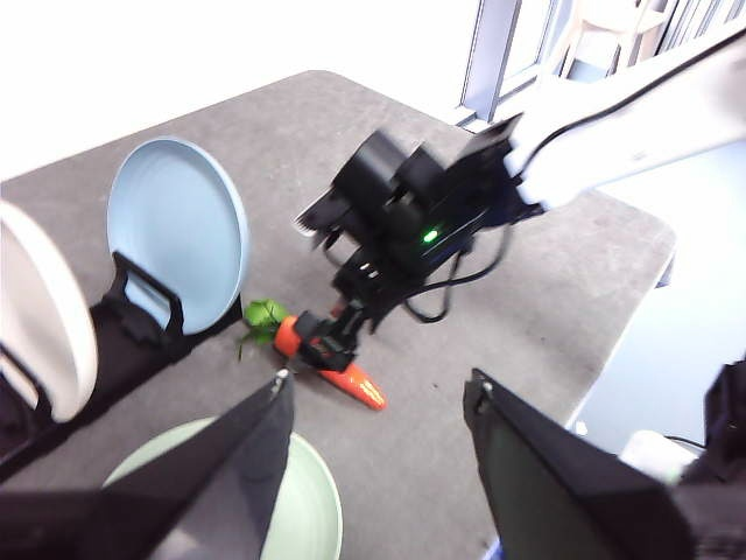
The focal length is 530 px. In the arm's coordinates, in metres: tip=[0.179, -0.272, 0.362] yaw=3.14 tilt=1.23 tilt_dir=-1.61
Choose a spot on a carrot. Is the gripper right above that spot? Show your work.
Carrot: pixel (358, 384)
Where the gripper would land: below the image
Offset right in the image ≈ 0.010 m
Offset up in the image ≈ 0.256 m
Image right, in the arm's axes = (cos(yaw), sin(yaw)) = (cos(3.14), sin(3.14)) = (-1.000, 0.002)
Image up, in the arm's axes = (-sin(yaw), cos(yaw)) = (-0.002, -1.000)
Move = offset right * image right + offset up * image up = 0.010 * (-1.000, 0.002) + 0.256 * (-0.002, -1.000) = (-0.011, -0.256) m
Target = tip + move = (0.179, -0.272) + (-0.011, -0.256) = (0.168, -0.528) m
Distance to move = sqrt((-0.011)^2 + (-0.256)^2) = 0.256 m
Lined up (within 0.02 m)? 0.256 >= 0.02, so no
